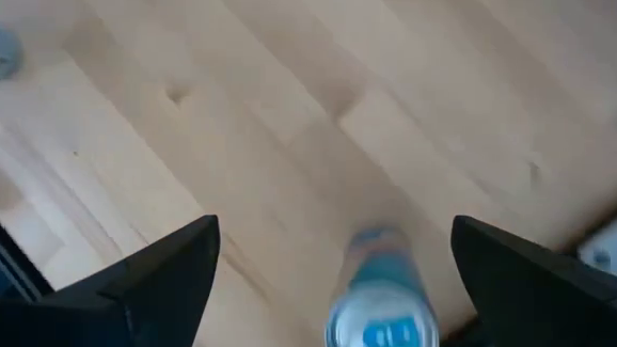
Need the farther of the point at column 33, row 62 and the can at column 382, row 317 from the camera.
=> The point at column 33, row 62.
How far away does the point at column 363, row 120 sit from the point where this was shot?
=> Its depth is about 284 mm.
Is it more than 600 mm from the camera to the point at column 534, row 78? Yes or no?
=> No
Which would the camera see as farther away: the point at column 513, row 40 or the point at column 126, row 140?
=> The more distant is the point at column 126, row 140.
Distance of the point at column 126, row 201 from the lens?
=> Around 337 mm.
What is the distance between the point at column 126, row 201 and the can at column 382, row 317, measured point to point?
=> Approximately 282 mm.
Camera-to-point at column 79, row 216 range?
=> I'd say 350 mm.
